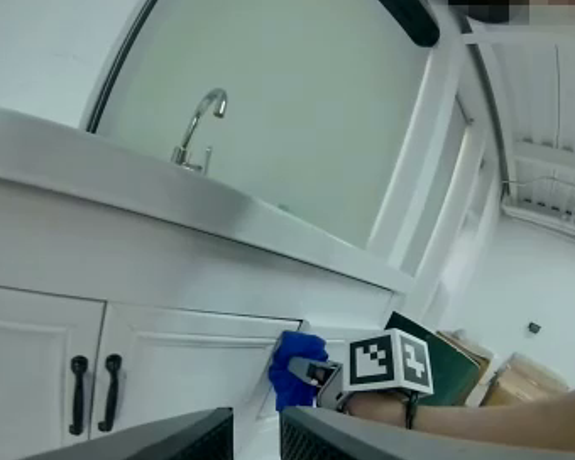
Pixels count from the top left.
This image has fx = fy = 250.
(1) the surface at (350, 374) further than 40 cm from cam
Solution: No.
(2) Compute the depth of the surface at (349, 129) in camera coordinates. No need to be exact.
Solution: 135 cm.
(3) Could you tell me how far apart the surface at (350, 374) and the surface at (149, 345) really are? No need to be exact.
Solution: 24 cm.
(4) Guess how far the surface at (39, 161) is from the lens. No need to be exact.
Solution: 14 cm.
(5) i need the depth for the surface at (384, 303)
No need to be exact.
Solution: 61 cm.
